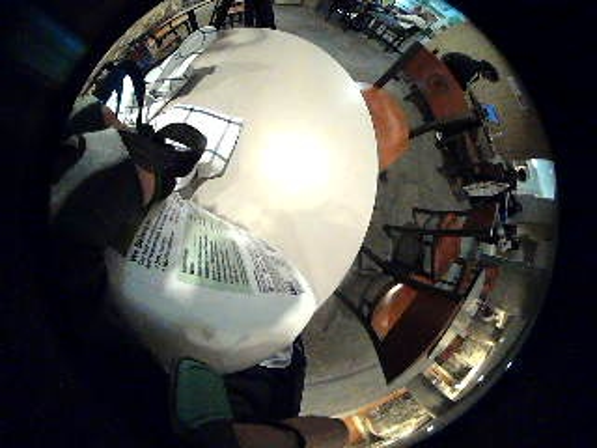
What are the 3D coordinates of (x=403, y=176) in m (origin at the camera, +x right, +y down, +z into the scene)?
(0.917, -0.361, 1.083)

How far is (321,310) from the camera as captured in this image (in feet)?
3.45

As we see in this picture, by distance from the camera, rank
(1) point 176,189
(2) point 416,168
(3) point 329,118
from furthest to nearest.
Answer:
(2) point 416,168 → (3) point 329,118 → (1) point 176,189

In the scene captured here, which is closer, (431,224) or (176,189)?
(176,189)

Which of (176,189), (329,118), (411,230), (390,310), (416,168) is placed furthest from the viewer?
(416,168)

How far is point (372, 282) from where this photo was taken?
858 mm

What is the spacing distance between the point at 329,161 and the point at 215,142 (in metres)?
0.14

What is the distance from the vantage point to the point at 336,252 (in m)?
0.19

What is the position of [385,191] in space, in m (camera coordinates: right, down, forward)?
(0.671, -0.202, 1.044)

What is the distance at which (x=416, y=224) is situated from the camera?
3.687 feet

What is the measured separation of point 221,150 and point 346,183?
163mm

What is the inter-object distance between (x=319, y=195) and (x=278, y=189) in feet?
0.17

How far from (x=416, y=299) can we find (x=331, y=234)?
0.62 m

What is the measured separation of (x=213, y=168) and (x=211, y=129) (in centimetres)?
4.9

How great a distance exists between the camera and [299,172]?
0.17m

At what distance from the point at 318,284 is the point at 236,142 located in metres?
0.22

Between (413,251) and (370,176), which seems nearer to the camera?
(370,176)

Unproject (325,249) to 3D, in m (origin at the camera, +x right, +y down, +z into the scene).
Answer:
(0.030, 0.045, 0.188)

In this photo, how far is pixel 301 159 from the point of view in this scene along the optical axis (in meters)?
0.17

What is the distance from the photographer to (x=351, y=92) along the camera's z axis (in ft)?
0.59

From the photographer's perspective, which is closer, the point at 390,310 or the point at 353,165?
the point at 353,165

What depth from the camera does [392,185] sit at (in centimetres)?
105.8

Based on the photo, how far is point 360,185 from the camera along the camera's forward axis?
0.19 m
